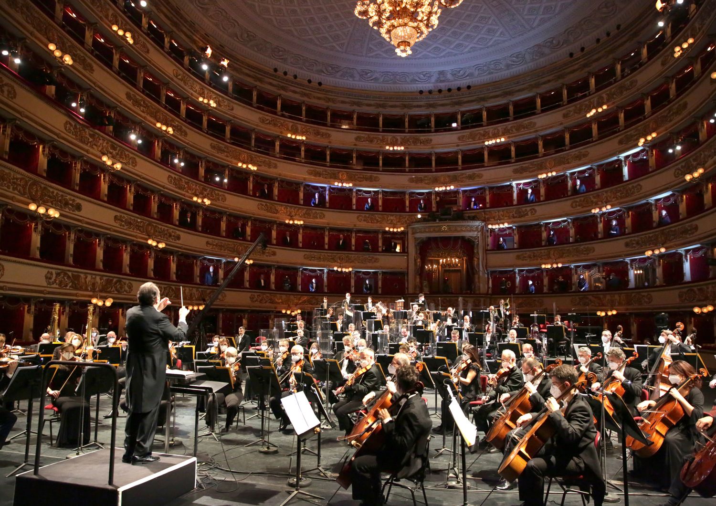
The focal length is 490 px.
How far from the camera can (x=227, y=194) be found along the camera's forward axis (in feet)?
92.0

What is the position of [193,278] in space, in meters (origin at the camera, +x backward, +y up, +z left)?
(-26.22, -1.37, 8.86)

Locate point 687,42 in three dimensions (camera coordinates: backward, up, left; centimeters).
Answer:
(-2022, 871, -1365)

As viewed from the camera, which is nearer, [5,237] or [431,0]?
[5,237]

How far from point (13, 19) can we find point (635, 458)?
63.7ft

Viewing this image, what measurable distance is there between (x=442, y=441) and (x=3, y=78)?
628 inches

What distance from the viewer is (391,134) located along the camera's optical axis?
33656 millimetres

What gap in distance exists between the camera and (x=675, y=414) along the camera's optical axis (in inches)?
234

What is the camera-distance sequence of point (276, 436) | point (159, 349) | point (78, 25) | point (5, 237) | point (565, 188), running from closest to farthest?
point (159, 349)
point (276, 436)
point (5, 237)
point (78, 25)
point (565, 188)

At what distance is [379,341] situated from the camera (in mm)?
16188

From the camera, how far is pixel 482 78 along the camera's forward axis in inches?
1298

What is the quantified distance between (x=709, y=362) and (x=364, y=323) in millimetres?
12459

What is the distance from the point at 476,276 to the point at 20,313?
23.5 metres

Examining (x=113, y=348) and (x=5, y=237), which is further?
(x=5, y=237)

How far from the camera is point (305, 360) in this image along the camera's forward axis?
10867 millimetres

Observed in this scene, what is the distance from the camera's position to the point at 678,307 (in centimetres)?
2070

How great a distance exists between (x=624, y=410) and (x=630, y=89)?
1005 inches

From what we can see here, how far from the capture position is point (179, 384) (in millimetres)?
6410

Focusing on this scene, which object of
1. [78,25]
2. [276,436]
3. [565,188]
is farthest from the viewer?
[565,188]

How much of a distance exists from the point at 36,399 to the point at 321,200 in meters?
23.4

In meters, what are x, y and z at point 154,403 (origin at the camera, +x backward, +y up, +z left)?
(-5.15, -1.58, 2.15)

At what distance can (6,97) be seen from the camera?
14688mm
